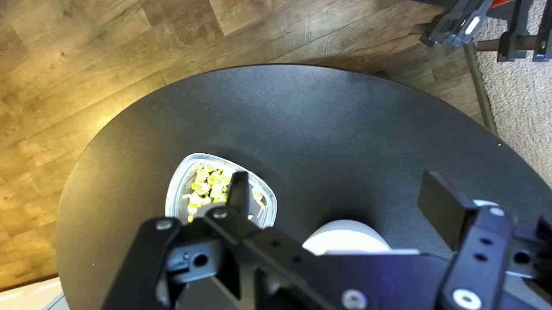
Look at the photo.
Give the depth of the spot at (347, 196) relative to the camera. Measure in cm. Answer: 51.3 cm
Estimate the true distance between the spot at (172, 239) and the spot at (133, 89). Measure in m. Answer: 1.487 m
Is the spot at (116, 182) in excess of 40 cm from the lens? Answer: yes
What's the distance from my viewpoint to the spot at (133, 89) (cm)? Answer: 141.6 cm
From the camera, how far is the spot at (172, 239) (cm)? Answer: 10.0 cm
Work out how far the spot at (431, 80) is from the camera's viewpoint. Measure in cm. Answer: 106.8 cm
